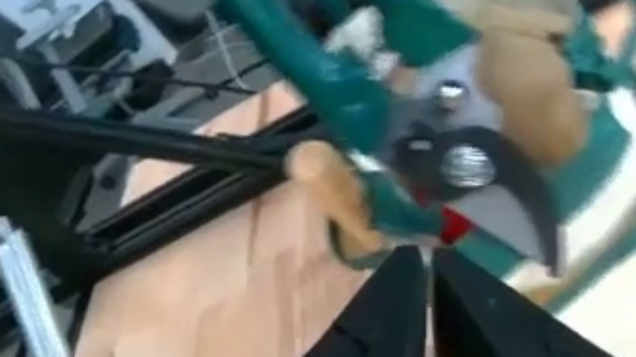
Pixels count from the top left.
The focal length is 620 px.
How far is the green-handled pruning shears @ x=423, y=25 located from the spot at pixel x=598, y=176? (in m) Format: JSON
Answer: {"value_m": 0.078}
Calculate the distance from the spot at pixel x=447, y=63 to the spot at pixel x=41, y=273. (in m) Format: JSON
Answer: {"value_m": 0.519}
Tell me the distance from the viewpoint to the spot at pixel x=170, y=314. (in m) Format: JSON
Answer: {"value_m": 0.521}
